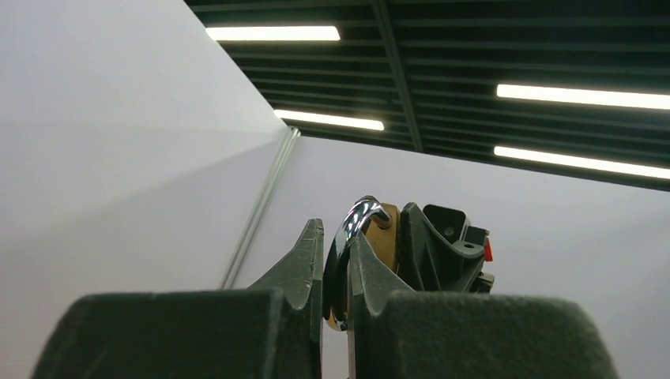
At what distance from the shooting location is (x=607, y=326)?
0.639m

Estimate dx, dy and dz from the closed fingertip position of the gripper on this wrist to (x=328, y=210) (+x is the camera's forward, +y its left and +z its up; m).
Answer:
(0.802, 0.035, -0.029)

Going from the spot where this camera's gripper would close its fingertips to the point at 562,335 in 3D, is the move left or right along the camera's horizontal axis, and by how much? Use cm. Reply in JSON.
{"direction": "right", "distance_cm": 2.2}

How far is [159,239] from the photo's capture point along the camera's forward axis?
2.389 ft

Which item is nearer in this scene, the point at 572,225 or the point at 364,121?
the point at 572,225

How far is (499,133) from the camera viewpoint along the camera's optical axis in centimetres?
355.9

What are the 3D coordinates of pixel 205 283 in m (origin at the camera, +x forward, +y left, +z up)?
(0.860, 0.344, -0.230)

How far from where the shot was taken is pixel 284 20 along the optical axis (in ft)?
10.533

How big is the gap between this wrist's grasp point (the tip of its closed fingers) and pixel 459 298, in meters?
0.115

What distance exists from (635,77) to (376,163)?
8.676 feet

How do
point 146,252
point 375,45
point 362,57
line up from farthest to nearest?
point 362,57 > point 375,45 > point 146,252

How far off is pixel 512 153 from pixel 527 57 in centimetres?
121.6

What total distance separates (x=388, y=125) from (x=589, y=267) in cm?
365.0

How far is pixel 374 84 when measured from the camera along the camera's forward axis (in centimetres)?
363.2

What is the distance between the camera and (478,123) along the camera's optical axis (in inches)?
140.79

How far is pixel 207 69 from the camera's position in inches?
32.15

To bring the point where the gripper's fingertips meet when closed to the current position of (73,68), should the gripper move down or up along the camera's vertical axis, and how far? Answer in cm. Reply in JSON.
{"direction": "up", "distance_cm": 22.6}

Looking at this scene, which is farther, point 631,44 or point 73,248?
point 631,44

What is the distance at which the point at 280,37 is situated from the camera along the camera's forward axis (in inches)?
128.70

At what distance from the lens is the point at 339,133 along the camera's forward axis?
4.408m

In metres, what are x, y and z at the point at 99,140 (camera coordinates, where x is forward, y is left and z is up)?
(0.602, 0.431, 0.095)

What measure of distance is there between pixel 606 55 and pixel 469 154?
5.736 feet

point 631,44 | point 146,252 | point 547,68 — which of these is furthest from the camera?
point 547,68

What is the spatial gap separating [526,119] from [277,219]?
3.080 meters

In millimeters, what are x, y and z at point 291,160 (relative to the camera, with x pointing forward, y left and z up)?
(1088, 159, 103)

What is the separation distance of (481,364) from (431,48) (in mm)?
3299

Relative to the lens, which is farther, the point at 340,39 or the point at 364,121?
the point at 364,121
